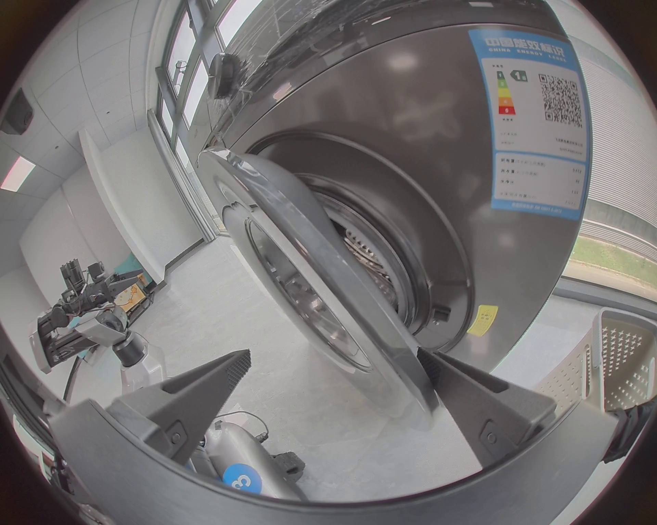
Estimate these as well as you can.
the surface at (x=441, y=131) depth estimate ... 8 centimetres
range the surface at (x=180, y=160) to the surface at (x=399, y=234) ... 383 centimetres
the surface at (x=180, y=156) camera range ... 218 centimetres
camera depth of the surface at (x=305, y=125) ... 13 centimetres
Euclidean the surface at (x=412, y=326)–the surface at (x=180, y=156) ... 379 centimetres
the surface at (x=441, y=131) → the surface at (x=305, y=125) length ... 11 centimetres
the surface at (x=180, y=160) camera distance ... 227 centimetres
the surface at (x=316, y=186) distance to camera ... 18 centimetres
